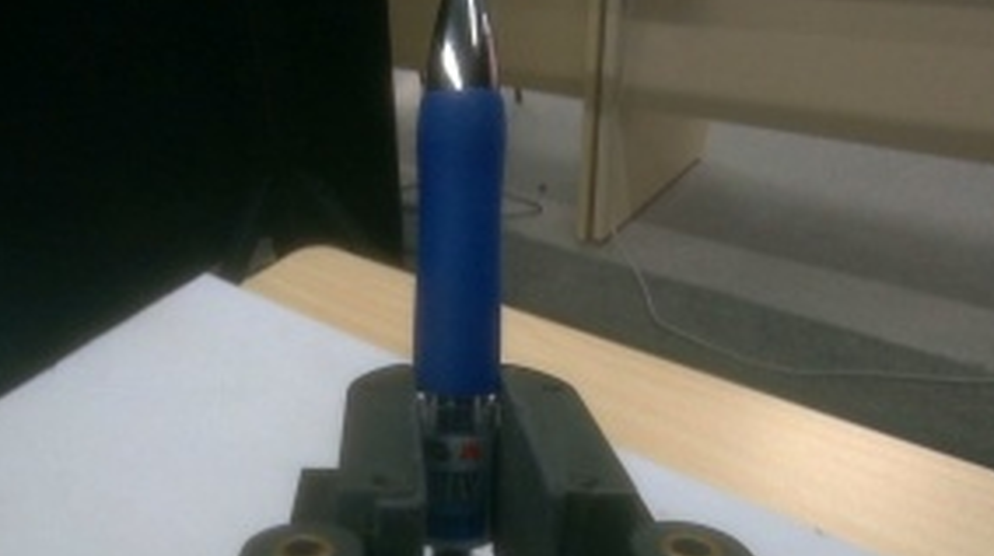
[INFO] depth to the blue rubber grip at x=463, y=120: 83 mm.
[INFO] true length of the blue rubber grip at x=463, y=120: 33 mm.
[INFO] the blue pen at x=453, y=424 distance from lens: 86 mm.
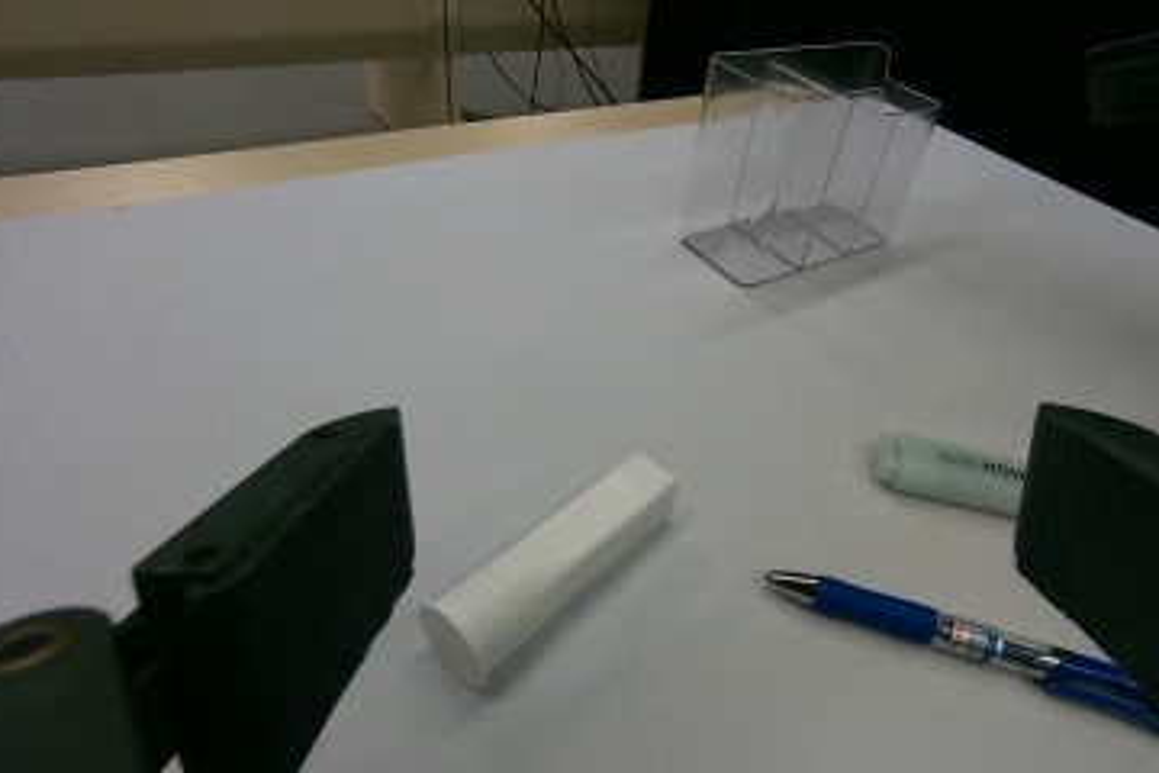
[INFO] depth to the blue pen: 215 mm.
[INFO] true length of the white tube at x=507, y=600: 88 mm.
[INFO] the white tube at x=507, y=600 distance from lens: 192 mm.
